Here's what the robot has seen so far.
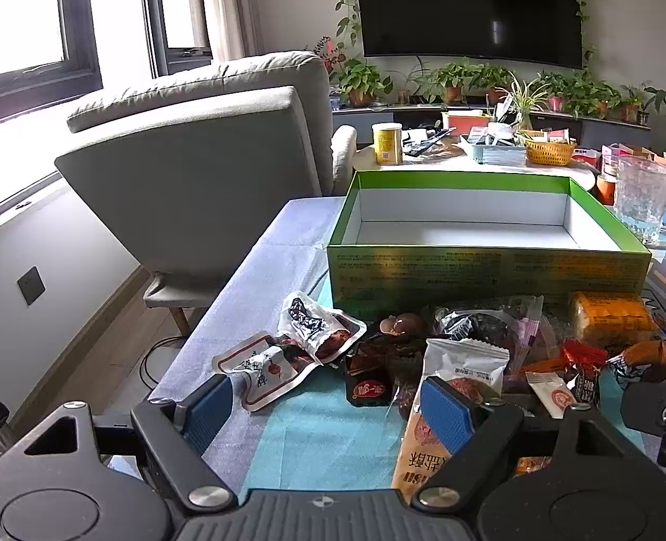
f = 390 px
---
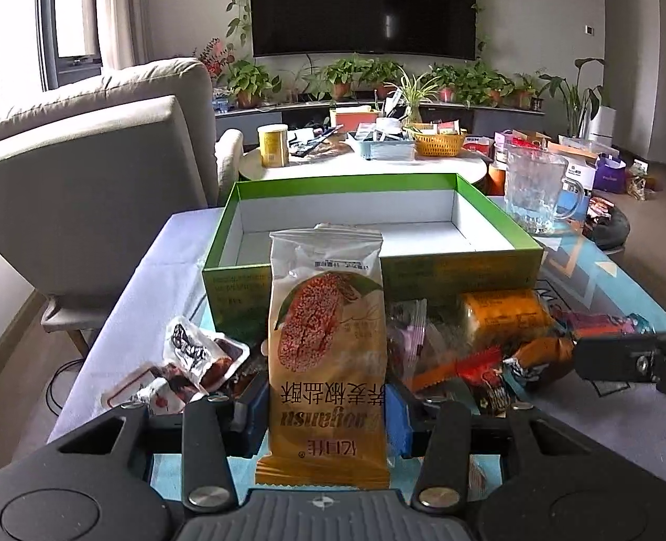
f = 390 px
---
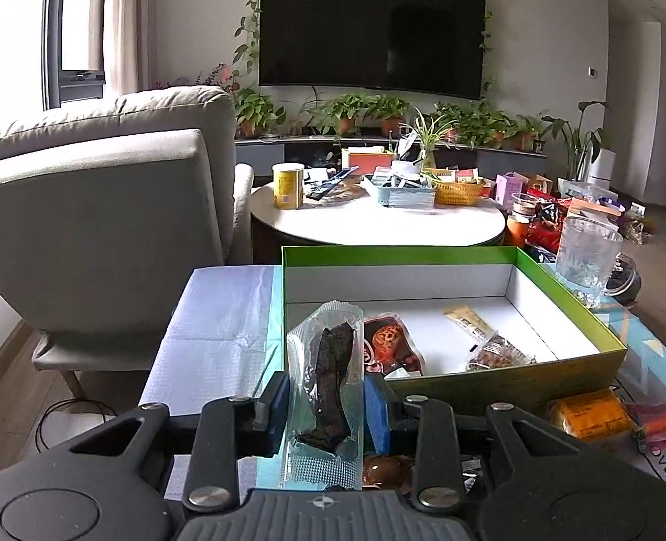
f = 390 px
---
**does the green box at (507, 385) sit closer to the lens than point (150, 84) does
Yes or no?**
yes

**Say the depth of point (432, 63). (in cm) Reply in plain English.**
The camera is separated from point (432, 63) by 245cm.

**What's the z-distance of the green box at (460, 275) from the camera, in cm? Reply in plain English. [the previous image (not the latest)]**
The range from the camera to the green box at (460, 275) is 30cm.

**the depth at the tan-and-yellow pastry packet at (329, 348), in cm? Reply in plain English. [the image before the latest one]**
By my estimate, the tan-and-yellow pastry packet at (329, 348) is 15cm from the camera.

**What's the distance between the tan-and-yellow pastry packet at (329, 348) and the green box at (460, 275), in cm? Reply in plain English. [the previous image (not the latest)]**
In the real scene, the tan-and-yellow pastry packet at (329, 348) and the green box at (460, 275) are separated by 19cm, point to point.

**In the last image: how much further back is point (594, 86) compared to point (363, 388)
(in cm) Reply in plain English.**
From the viewpoint, point (594, 86) is farther than point (363, 388) by approximately 255cm.

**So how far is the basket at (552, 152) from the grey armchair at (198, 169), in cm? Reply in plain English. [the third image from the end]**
distance from the basket at (552, 152) to the grey armchair at (198, 169) is roughly 99cm

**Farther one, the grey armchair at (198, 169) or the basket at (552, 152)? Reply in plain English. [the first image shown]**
Of the grey armchair at (198, 169) and the basket at (552, 152), the more remote from the camera is the basket.

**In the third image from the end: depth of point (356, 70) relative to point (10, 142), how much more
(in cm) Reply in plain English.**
The distance from the camera to point (356, 70) minus the distance to point (10, 142) comes out to 142cm.

